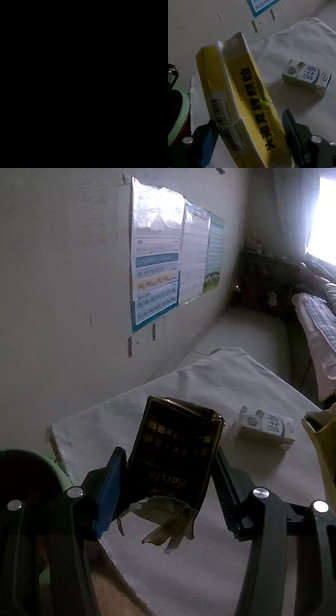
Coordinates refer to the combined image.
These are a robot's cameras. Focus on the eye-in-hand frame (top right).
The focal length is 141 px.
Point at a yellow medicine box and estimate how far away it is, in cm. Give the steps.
Pixel: (244, 107)
Opposite edges: (219, 128), (273, 104)
Apparent span = sqrt((273 - 219)**2 + (128 - 104)**2) = 59 px
True span ~ 4.2 cm
Distance = focal length * true span / apparent span = 141 * 4.2 / 59 = 10.0 cm
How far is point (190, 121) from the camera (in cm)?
36.6
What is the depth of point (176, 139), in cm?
31.6
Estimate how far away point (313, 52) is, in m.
0.38
